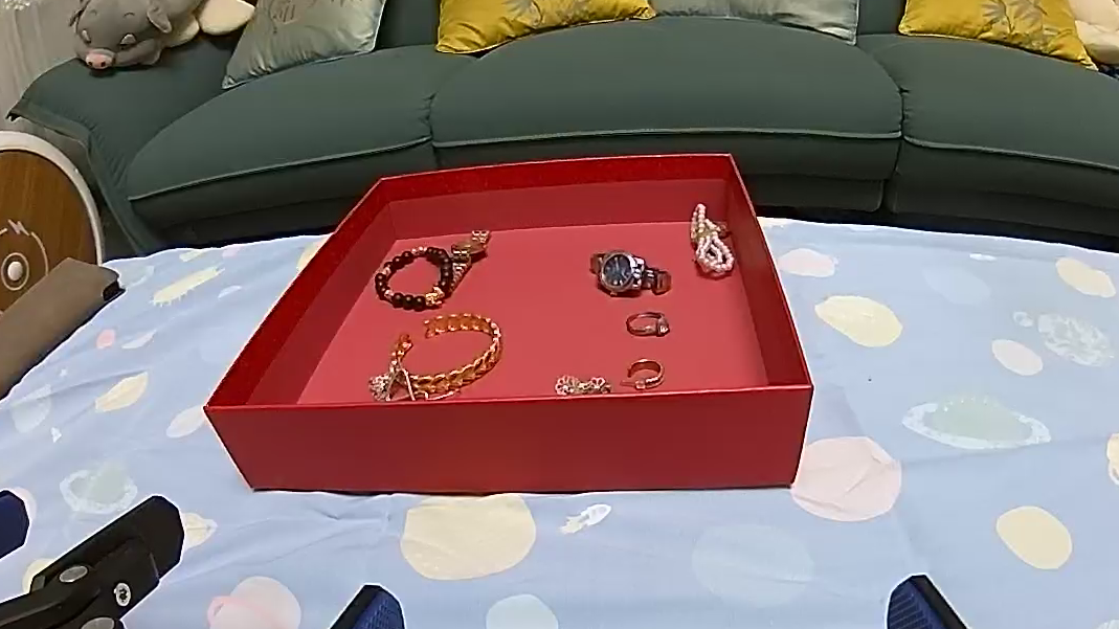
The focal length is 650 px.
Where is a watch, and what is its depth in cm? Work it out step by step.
Pixel: (624, 268)
Endpoints: (594, 274), (667, 274)
Apparent size = 667 - 594 = 73 px
True size ≈ 4.1 cm
Depth = focal length · true size / apparent size = 650 · 4.1 / 73 = 36.5 cm
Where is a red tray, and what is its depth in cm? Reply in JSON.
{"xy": [514, 445], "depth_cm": 23.2}
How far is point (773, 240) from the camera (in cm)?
39.8
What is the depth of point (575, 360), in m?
0.316
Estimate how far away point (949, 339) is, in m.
0.315
